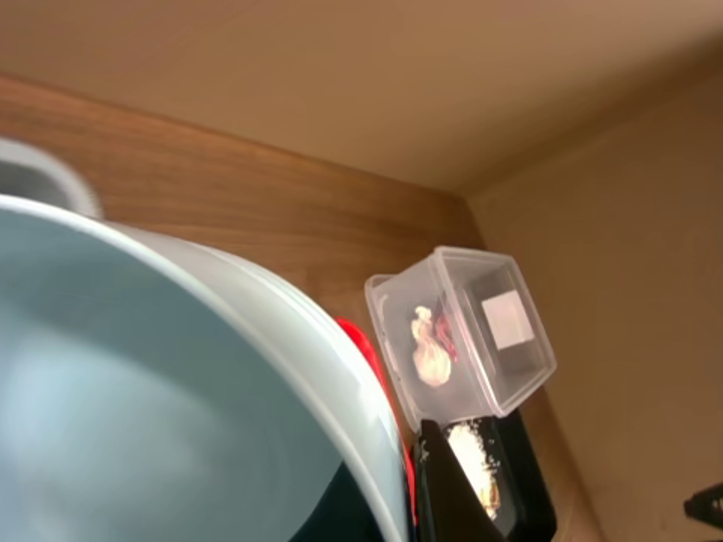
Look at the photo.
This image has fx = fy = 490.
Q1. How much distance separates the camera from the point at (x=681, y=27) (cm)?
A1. Looking through the camera, the point at (x=681, y=27) is about 59.3 cm away.

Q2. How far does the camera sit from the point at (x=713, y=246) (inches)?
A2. Seen from the camera, the point at (x=713, y=246) lies at a depth of 31.3 in.

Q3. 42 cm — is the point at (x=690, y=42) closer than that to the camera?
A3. no

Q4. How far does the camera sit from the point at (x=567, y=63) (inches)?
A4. The point at (x=567, y=63) has a depth from the camera of 22.7 in.

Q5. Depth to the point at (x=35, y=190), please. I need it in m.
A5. The z-distance from the camera to the point at (x=35, y=190) is 0.200 m.

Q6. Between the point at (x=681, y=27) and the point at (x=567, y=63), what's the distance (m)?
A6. The segment joining the point at (x=681, y=27) and the point at (x=567, y=63) has a length of 0.175 m.

